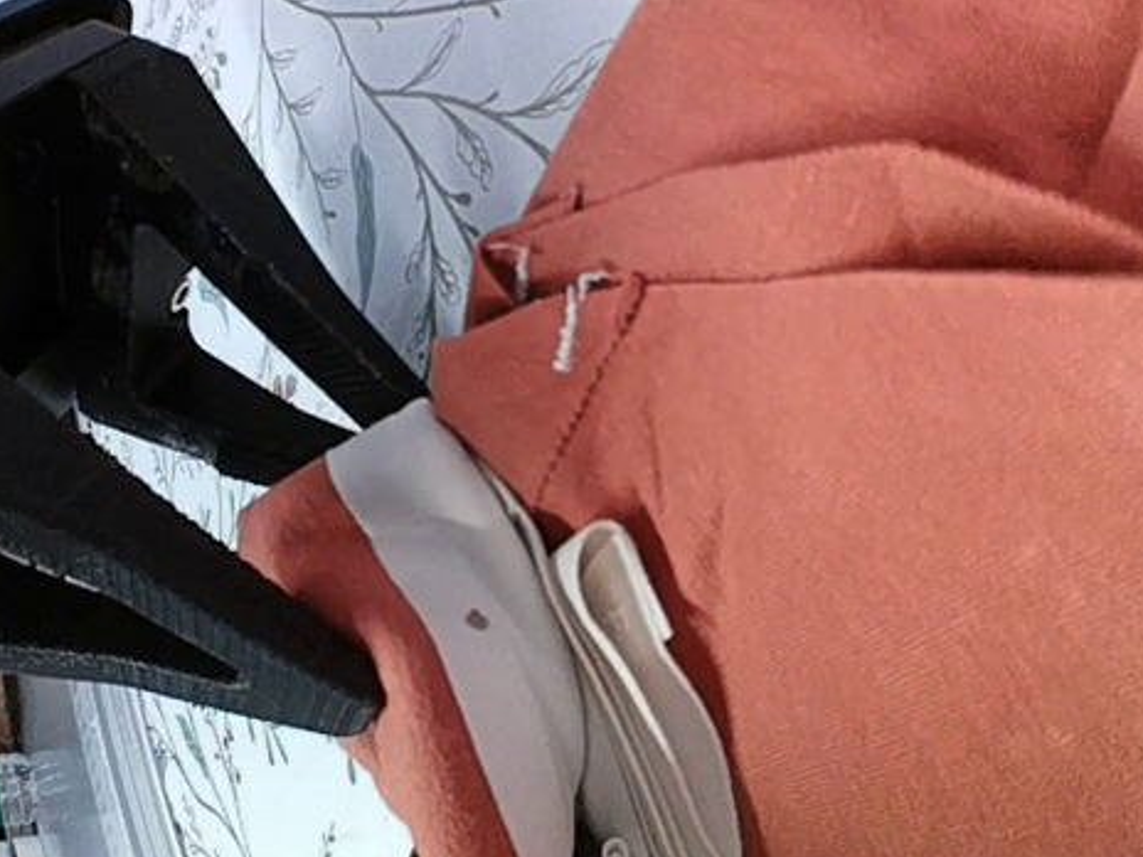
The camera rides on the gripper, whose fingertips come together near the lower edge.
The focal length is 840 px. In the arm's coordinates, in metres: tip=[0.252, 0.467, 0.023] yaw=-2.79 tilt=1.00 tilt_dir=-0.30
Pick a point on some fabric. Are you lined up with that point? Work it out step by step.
Fabric: pixel (880, 306)
Going straight down, the gripper lands at: (512, 851)
Gap right in the image ≈ 0.050 m
Gap up in the image ≈ 0.056 m
Image right, in the arm's axes = (cos(yaw), sin(yaw)) = (cos(-2.79), sin(-2.79)) = (-0.939, -0.344)
Image up, in the arm's axes = (-sin(yaw), cos(yaw)) = (0.344, -0.939)
Move = gap right × image right + gap up × image up = 0.050 × (-0.939, -0.344) + 0.056 × (0.344, -0.939) = (-0.028, -0.070) m
Target = tip + move = (0.252, 0.467) + (-0.028, -0.070) = (0.224, 0.397) m
Length of the move = √((-0.028)² + (-0.070)²) = 0.075 m
Lined up (within 0.02 m)? 0.075 ≥ 0.02, so no
